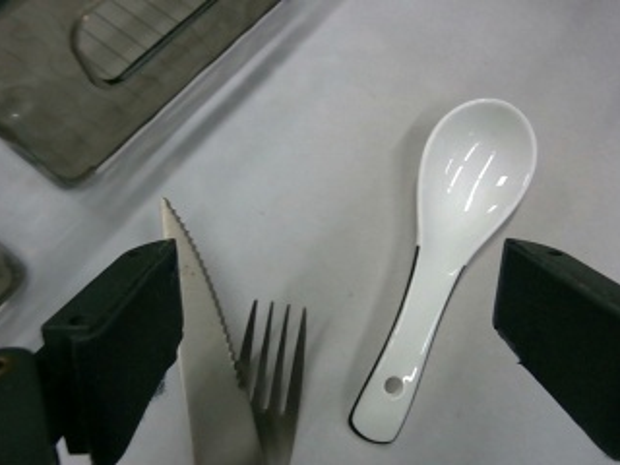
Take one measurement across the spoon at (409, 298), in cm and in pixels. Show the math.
Actual size: about 13.1 cm
Endpoints: (351, 415), (507, 103)
Size in the image = sqrt((507 - 351)^2 + (415 - 103)^2) = 349 px
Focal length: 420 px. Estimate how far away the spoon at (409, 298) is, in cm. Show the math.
Depth = focal length * actual size / size in the image = 420 * 13.1 / 349 = 15.8 cm
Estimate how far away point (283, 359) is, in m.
0.15
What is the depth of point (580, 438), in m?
0.15
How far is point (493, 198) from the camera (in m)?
0.17
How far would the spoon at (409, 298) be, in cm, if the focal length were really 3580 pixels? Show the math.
Depth = focal length * actual size / size in the image = 3580 * 13.1 / 349 = 134.4 cm
